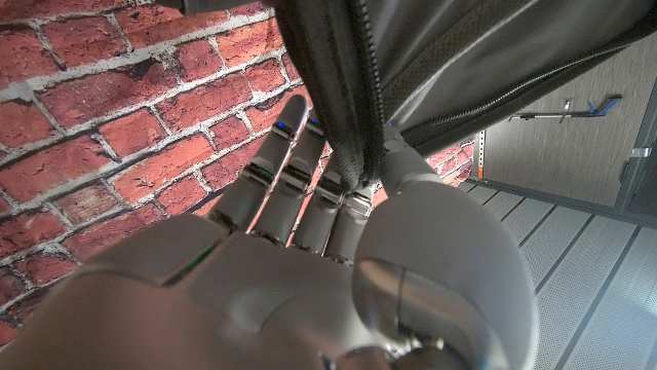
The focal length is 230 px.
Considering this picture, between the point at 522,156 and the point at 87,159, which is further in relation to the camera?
the point at 522,156

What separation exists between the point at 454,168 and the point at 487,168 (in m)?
1.617

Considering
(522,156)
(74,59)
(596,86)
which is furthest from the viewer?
(522,156)

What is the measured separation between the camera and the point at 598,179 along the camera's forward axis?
1601mm

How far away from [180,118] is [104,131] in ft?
0.383

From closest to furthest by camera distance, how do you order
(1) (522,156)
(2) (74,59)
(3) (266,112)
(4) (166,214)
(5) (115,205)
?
(2) (74,59) < (5) (115,205) < (4) (166,214) < (3) (266,112) < (1) (522,156)

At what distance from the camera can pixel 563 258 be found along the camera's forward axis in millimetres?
1454

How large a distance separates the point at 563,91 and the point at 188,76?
2.203 metres

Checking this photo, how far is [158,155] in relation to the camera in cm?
45.1

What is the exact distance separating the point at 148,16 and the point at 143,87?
115 mm

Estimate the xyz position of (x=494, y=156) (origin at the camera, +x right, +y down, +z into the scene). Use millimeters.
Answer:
(1524, -315, 2155)

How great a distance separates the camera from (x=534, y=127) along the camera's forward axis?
1.785 meters

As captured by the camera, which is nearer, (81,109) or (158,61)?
(81,109)

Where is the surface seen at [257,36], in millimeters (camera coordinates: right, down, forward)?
(-169, -323, 511)

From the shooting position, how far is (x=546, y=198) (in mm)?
1901

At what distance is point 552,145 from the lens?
68.25 inches

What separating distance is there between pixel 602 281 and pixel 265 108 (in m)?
1.942

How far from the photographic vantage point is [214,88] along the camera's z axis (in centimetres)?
48.7

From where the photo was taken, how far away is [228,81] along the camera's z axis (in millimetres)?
502

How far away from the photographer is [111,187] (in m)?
0.418

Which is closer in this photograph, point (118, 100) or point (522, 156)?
point (118, 100)

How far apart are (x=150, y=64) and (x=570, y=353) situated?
1.808 meters

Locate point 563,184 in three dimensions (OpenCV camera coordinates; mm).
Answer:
(1808, -61, 1794)
